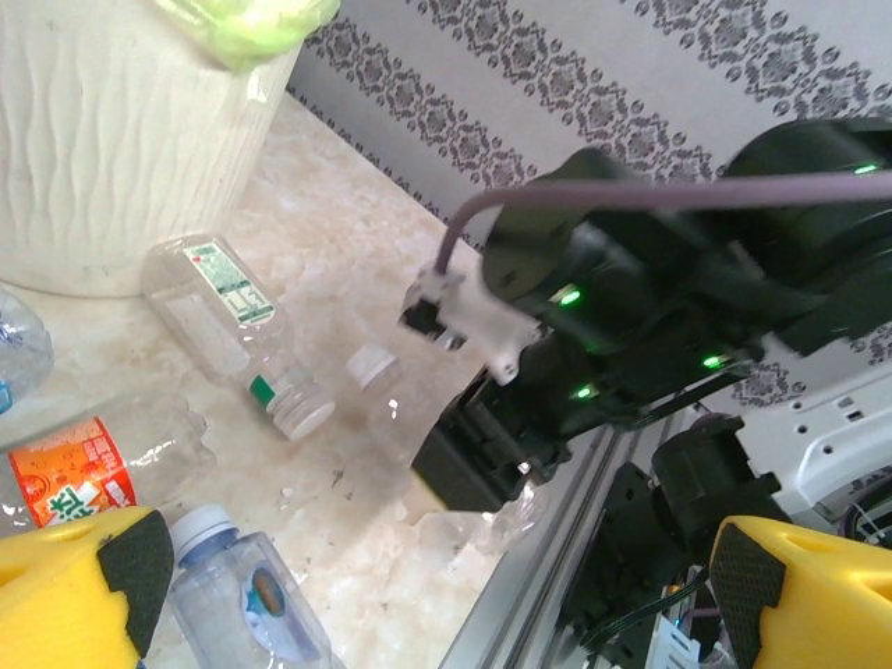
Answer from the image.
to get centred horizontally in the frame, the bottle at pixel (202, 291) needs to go right.
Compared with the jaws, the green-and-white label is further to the left in the image.
